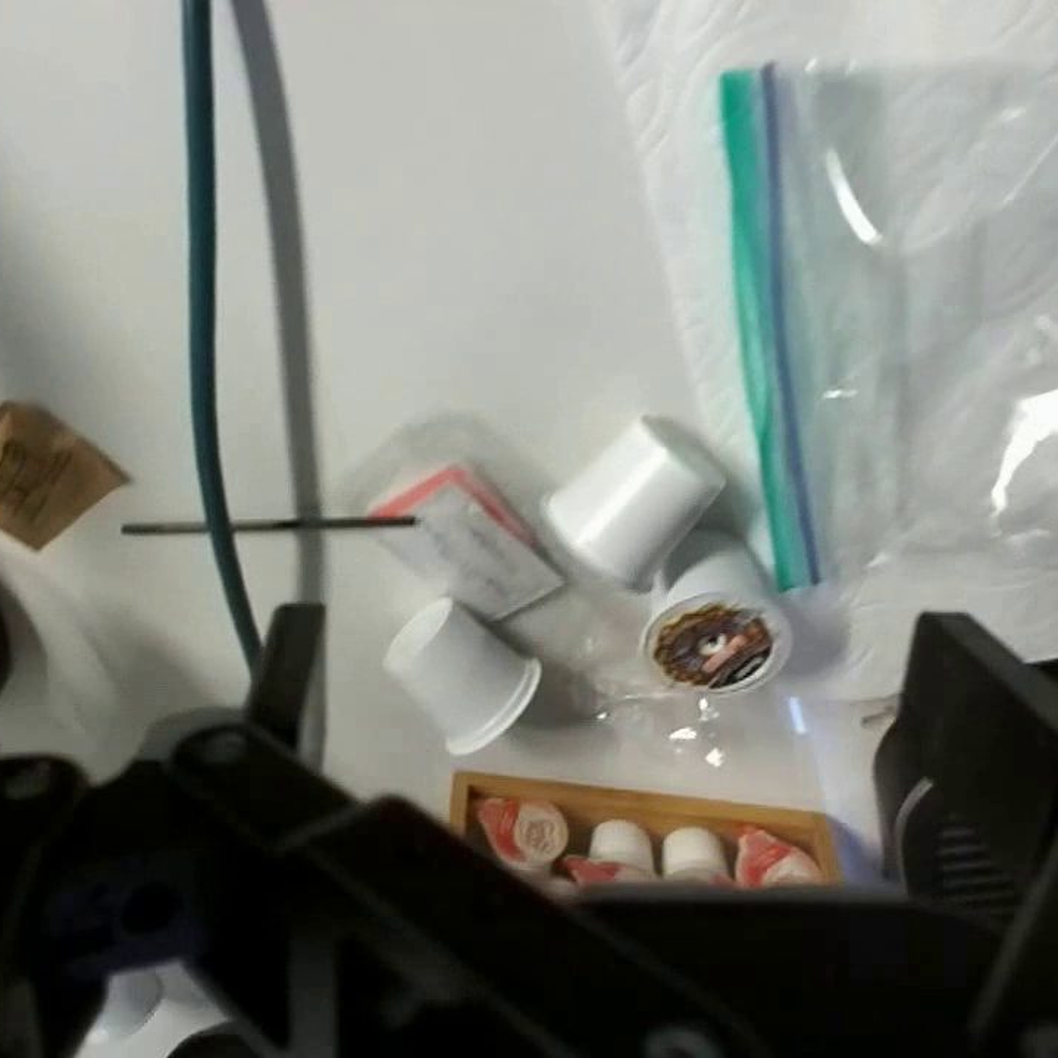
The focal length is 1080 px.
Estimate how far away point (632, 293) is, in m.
0.347
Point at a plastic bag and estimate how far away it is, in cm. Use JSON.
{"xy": [1026, 229], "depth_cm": 32.2}
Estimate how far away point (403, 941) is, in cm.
8.2
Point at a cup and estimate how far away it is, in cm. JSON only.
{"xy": [470, 681], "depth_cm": 41.2}
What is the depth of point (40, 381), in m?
0.395
